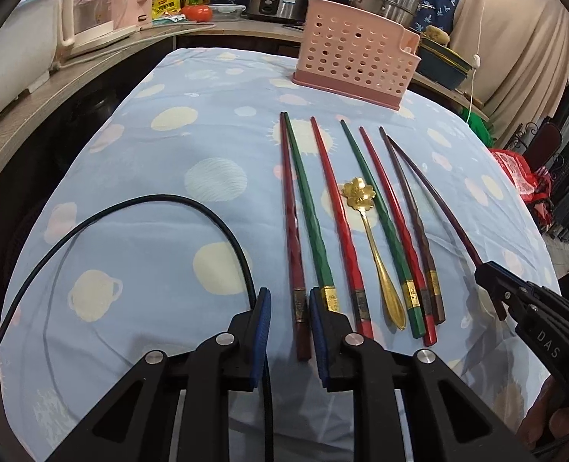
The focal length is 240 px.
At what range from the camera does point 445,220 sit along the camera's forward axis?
0.619 feet

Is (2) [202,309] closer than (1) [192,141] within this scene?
Yes

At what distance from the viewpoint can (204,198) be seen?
0.519ft

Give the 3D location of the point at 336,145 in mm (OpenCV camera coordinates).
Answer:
(52, -86, 222)

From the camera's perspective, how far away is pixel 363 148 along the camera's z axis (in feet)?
0.755

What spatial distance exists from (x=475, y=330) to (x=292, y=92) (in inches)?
13.33

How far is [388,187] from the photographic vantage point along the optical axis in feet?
0.638

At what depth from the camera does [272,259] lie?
141mm

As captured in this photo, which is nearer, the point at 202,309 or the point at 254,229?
the point at 202,309

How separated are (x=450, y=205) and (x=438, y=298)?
120mm

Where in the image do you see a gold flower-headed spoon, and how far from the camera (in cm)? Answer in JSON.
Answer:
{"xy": [370, 243], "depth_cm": 16.0}

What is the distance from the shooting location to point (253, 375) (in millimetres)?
66

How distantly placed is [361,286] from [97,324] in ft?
0.525

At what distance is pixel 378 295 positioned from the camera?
137 millimetres

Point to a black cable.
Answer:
(138, 200)

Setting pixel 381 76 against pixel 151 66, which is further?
pixel 151 66

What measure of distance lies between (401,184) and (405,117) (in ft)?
0.645

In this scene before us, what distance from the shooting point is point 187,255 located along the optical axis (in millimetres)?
132

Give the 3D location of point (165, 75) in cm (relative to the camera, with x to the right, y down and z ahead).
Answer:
(-19.4, -25.3, 28.8)
